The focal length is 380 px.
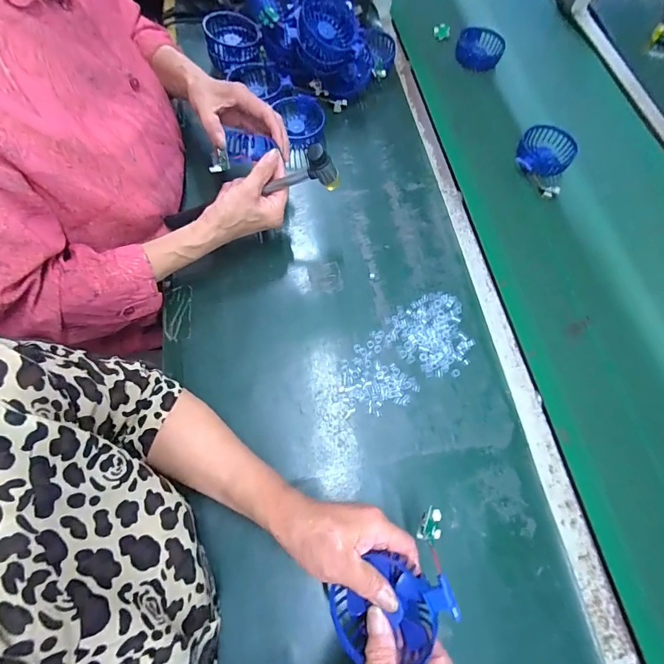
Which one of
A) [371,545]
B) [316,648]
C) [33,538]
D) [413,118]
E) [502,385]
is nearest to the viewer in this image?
[33,538]

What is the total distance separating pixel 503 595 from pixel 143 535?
35.0 centimetres

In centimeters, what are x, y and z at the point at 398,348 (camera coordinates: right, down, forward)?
(8.4, 2.0, 47.7)

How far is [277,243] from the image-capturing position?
0.537 meters

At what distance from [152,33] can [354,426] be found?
2.038 feet

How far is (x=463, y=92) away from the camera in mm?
766

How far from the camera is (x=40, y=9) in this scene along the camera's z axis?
1.099 feet

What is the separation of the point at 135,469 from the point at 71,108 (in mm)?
354

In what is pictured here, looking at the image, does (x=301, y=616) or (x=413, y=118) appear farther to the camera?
(x=413, y=118)

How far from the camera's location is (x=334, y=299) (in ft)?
1.655

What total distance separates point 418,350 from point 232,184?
12.09 inches

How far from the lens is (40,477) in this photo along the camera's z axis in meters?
0.218

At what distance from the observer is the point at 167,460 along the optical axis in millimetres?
361

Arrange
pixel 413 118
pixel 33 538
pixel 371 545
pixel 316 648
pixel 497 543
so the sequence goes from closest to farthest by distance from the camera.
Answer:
pixel 33 538 < pixel 371 545 < pixel 316 648 < pixel 497 543 < pixel 413 118

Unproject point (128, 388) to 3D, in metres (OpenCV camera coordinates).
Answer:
(-0.194, 0.054, 0.360)

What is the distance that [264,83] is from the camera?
65.3 cm

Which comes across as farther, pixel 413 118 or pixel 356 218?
pixel 413 118

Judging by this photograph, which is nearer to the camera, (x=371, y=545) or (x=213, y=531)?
(x=371, y=545)

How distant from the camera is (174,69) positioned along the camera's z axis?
0.515 meters

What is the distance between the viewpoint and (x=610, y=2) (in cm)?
86.7

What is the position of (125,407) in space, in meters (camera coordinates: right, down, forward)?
(-0.190, 0.069, 0.348)

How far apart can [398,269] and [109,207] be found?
0.359m

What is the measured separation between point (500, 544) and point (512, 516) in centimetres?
3.2
